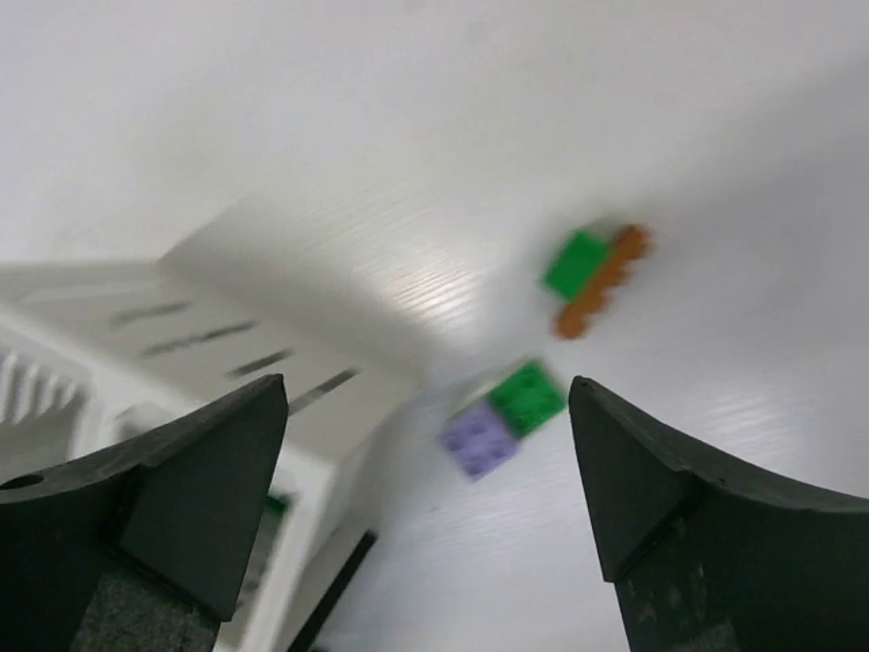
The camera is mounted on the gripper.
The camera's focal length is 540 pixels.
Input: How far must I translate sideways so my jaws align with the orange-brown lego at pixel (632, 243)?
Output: right: 0.09 m
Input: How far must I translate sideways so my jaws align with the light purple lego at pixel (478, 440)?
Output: right: 0.02 m
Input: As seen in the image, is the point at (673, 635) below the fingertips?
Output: yes
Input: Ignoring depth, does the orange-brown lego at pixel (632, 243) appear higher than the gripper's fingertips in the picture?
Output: yes
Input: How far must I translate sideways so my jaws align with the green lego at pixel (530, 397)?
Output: right: 0.05 m
